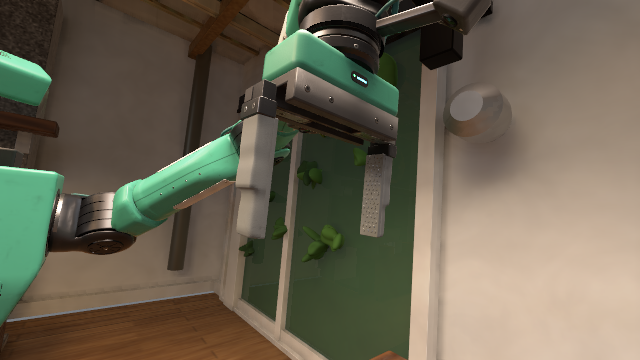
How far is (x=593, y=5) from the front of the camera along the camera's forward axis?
1162 mm

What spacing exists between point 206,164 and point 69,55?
11.579 ft

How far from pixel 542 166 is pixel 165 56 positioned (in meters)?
3.971

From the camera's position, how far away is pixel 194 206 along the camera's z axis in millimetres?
3569

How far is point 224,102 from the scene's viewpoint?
3871mm

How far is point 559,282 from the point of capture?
3.702ft

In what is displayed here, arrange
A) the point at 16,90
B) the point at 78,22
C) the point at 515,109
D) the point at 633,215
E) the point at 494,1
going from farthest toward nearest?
1. the point at 78,22
2. the point at 494,1
3. the point at 515,109
4. the point at 633,215
5. the point at 16,90

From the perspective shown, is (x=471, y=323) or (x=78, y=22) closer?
(x=471, y=323)

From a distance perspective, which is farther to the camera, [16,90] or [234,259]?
[234,259]

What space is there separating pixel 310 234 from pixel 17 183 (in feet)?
5.763

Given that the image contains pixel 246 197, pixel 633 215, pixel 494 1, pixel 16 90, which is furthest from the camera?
pixel 494 1

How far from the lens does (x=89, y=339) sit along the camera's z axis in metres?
2.209

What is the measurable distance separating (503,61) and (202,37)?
3067 mm

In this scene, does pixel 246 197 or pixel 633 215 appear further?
pixel 633 215

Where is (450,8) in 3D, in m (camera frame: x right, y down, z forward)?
(0.076, -0.100, 0.156)

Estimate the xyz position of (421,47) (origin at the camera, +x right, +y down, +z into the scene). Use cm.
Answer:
(49.2, -64.2, 129.4)

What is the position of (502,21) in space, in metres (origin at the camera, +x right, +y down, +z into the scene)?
(0.974, -0.846, 1.426)

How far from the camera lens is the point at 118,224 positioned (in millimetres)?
547

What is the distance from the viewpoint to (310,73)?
16.8 centimetres

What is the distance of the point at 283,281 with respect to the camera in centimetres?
241.7

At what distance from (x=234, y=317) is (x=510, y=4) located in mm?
3390

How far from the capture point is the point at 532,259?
1204mm

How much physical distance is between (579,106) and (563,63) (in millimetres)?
220
